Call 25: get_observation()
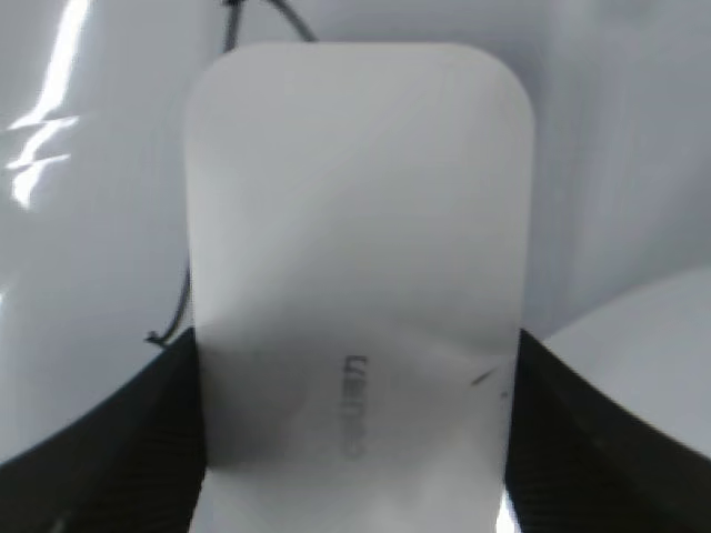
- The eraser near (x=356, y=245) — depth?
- Close to 103 millimetres.
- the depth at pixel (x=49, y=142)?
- The camera is 146 millimetres from pixel (x=49, y=142).
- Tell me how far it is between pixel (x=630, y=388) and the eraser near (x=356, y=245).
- That's roughly 93 millimetres.
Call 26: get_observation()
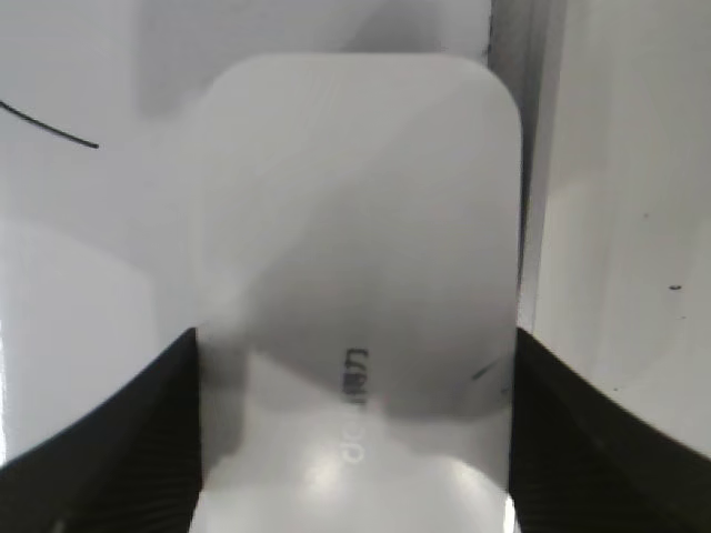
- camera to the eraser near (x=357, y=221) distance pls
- Close to 102 millimetres.
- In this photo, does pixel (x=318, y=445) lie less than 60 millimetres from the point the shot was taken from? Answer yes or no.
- No.
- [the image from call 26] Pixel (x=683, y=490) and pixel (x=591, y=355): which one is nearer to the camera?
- That would be pixel (x=683, y=490).
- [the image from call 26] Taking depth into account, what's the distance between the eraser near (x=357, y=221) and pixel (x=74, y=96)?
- They're about 97 millimetres apart.
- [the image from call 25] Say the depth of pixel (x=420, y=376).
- 108 millimetres or so.
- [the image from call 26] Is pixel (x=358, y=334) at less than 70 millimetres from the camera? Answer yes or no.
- No.
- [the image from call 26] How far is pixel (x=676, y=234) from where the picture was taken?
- I'd say 160 millimetres.
